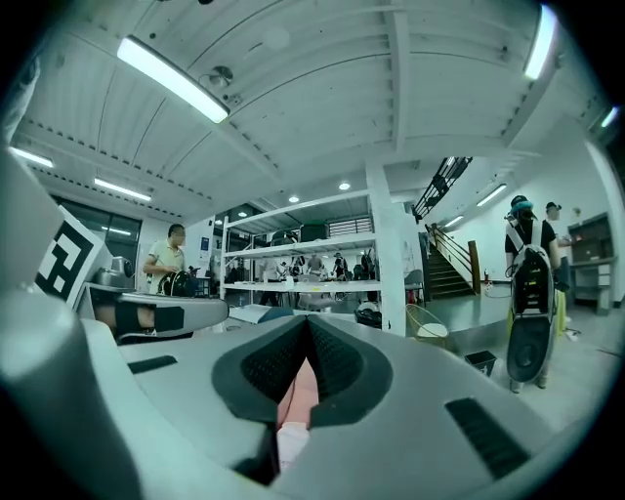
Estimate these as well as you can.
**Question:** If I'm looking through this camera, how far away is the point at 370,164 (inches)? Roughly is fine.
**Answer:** 67 inches.

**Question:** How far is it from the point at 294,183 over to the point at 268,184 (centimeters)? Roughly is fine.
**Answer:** 52 centimeters.

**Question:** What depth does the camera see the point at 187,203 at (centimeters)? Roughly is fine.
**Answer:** 278 centimeters.

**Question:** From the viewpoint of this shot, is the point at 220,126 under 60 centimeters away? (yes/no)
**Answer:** No.

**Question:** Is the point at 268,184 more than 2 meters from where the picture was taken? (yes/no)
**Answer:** Yes.

